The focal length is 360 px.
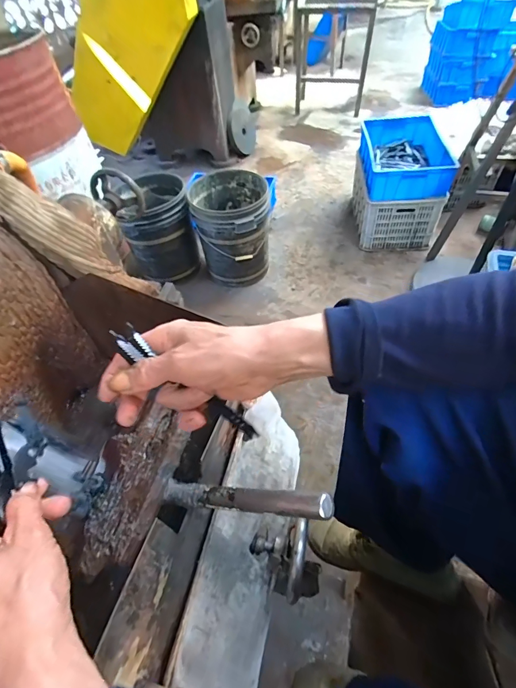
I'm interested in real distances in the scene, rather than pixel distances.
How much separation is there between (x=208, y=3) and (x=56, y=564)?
9.436 feet

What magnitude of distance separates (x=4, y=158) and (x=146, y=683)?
0.644 metres

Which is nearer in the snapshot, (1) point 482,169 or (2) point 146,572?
(2) point 146,572

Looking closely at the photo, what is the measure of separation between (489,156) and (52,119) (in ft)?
6.413

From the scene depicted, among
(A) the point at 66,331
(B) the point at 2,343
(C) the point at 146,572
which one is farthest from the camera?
(A) the point at 66,331

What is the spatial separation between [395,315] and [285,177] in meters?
2.434

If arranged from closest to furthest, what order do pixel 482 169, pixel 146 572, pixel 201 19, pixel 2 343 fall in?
pixel 146 572, pixel 2 343, pixel 482 169, pixel 201 19

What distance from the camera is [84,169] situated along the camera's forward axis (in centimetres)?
166.6

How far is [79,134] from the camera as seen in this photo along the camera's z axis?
1.634 metres

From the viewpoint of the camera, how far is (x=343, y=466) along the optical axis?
478 millimetres

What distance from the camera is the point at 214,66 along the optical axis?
2.349 meters

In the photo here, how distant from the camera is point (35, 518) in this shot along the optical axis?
0.259 m

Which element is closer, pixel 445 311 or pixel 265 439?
pixel 445 311

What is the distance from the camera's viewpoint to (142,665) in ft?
1.050

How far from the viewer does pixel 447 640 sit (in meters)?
0.558

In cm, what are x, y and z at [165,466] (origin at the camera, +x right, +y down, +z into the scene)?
(-9.5, 12.4, 36.8)

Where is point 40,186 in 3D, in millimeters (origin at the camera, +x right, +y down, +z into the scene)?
(-915, -663, 1518)

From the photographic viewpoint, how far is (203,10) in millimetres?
2088

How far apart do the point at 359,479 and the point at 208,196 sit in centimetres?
162.0

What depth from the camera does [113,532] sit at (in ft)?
1.098

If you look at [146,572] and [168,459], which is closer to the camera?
[146,572]

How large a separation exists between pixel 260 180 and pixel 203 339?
1.624 meters

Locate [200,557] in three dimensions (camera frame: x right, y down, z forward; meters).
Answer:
(-0.063, 0.235, 0.397)
